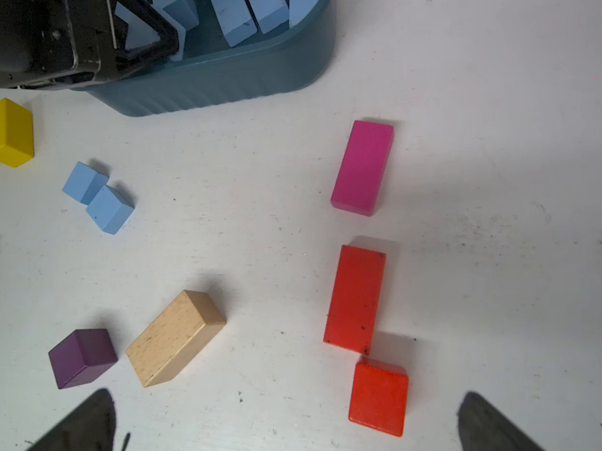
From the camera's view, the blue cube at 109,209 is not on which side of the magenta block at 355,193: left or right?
right

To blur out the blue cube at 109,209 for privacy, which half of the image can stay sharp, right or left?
right

